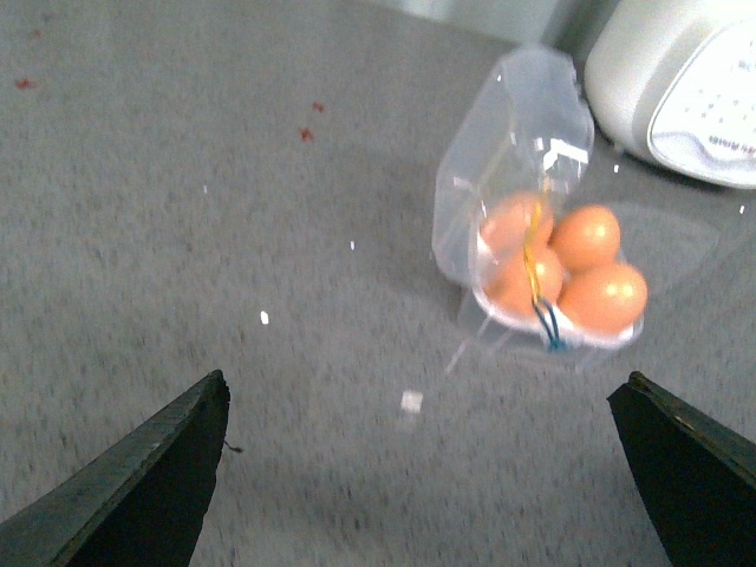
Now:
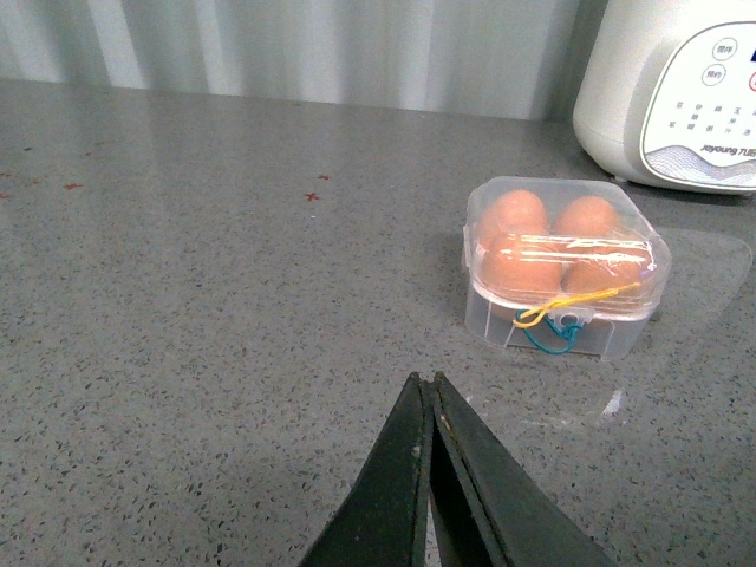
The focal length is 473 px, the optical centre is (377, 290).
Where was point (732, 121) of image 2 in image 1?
[744, 117]
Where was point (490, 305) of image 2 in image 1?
[488, 316]
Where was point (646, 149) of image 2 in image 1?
[654, 130]
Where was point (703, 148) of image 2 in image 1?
[708, 138]
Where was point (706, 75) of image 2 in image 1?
[737, 65]
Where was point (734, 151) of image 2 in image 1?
[735, 147]
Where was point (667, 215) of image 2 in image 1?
[656, 198]
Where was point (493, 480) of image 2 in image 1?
on the gripper
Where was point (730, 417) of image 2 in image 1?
hidden
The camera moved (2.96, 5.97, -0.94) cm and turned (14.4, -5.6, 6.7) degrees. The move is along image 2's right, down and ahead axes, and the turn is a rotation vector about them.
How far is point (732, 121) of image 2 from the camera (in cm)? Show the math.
In image 1: (744, 117)
Lens distortion: small
With the camera's turn undone = (744, 117) rotated by (-14.4, 5.6, -6.7) degrees = (777, 191)
Shift in y = 191 - 121 = 70 px
Pixels from centre = 191 - 290 = -99 px
Depth = (focal length * move down - pixels from centre * move ahead) / shift = (473 * 5.97 - (-99) * (-0.94)) / 70 = (2823.81 - 93.06) / 70 = 2730.75 / 70 = 39.0 cm
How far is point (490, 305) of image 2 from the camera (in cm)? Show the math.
In image 1: (488, 316)
Lens distortion: small
With the camera's turn undone = (488, 316) rotated by (-14.4, 5.6, -6.7) degrees = (554, 425)
Shift in y = 425 - 305 = 120 px
Pixels from centre = 425 - 290 = 135 px
Depth = (focal length * move down - pixels from centre * move ahead) / shift = (473 * 5.97 - 135 * (-0.94)) / 120 = (2823.81 - (-126.9)) / 120 = 2950.71 / 120 = 24.6 cm
